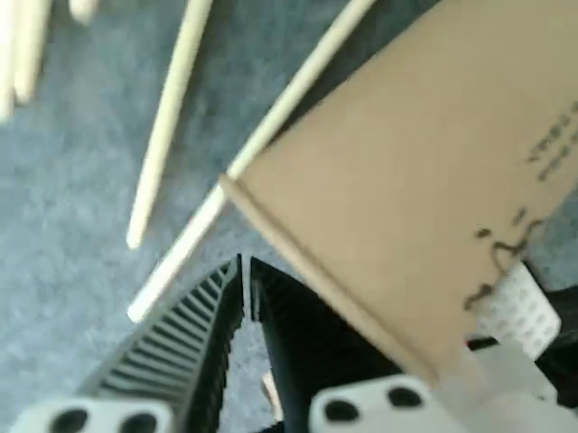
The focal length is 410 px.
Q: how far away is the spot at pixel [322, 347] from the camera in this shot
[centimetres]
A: about 9.1 cm
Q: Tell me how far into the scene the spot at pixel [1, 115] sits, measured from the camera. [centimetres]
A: about 11.5 cm
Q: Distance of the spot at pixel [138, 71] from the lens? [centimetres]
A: about 11.7 cm
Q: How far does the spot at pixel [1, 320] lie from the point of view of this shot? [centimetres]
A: about 15.1 cm
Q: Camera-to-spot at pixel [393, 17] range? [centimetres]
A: about 12.2 cm
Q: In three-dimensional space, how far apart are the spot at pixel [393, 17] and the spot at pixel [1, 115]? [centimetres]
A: about 11.7 cm
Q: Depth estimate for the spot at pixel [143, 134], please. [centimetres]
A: about 12.6 cm
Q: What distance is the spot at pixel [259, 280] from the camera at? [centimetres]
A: about 12.0 cm
